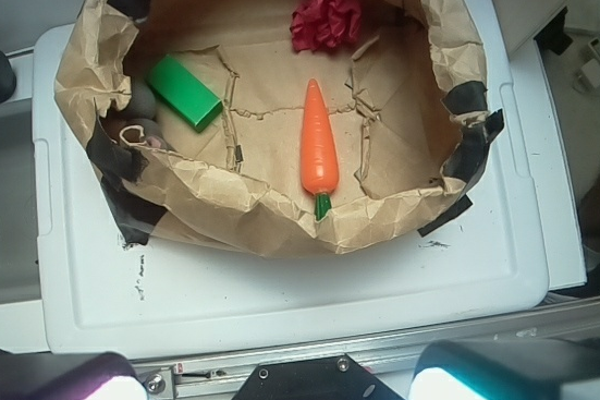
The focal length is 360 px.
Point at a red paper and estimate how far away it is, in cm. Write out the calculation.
Pixel: (327, 14)
Endpoints: (292, 17), (362, 17)
Size in pixels = 362 - 292 = 70 px
Actual size: about 5.7 cm
Depth = focal length * actual size / size in pixels = 360 * 5.7 / 70 = 29.3 cm
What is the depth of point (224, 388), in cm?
29.2
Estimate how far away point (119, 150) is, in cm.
19.8
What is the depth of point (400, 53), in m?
0.300
